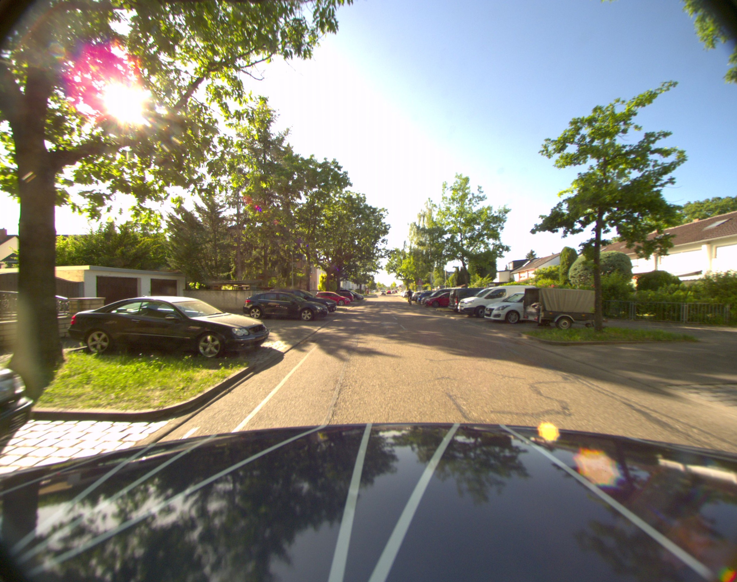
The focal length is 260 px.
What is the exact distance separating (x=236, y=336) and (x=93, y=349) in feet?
10.8

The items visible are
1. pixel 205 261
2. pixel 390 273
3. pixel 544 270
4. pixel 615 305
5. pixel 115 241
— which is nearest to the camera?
pixel 615 305

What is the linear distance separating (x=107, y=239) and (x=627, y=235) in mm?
32795

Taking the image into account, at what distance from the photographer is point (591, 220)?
8649 mm

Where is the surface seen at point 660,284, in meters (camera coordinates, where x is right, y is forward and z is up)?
(21.70, 19.35, 0.73)

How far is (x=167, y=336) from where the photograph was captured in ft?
19.4

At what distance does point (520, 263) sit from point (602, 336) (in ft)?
200

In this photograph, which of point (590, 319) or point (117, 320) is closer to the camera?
point (117, 320)

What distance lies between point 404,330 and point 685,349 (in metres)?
7.73

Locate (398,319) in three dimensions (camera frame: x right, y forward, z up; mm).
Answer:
(1538, 14058, -1412)

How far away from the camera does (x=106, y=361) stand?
239 inches

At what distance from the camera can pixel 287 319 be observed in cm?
1486

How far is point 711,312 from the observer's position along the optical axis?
11443 millimetres

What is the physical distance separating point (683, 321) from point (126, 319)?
2051 centimetres

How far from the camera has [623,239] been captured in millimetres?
8683

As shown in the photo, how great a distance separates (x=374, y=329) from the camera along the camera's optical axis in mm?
11056

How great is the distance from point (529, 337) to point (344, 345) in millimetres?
6174

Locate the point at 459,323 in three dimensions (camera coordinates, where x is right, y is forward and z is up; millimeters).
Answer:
(4502, 13080, -1504)

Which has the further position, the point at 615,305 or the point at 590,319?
the point at 615,305

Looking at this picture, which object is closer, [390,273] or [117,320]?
[117,320]

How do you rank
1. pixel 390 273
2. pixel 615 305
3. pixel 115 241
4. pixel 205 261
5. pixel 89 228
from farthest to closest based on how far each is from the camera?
pixel 390 273
pixel 115 241
pixel 205 261
pixel 615 305
pixel 89 228

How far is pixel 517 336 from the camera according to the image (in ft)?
30.7

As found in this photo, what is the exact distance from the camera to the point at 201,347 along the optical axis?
5.97m
